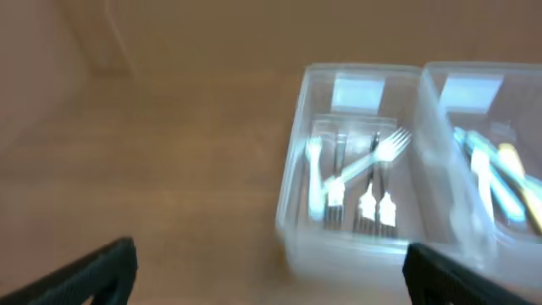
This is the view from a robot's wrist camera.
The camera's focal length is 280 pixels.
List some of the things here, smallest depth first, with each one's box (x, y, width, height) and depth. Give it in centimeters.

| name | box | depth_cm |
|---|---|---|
| silver metal fork | [354, 133, 25, 103] | 35.1 |
| silver metal fork | [377, 164, 20, 74] | 35.4 |
| silver metal fork | [324, 130, 24, 100] | 36.7 |
| clear plastic bin | [276, 64, 219, 227] | 37.4 |
| white plastic fork | [306, 136, 19, 85] | 44.3 |
| white plastic fork | [322, 128, 90, 67] | 44.5 |
| clear plastic bin | [424, 63, 118, 228] | 45.6 |

